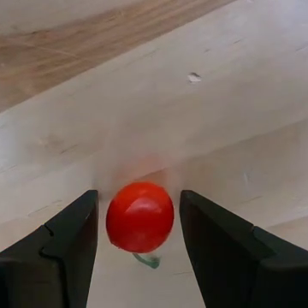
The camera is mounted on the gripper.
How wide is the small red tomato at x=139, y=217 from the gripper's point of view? around 0.9 inches
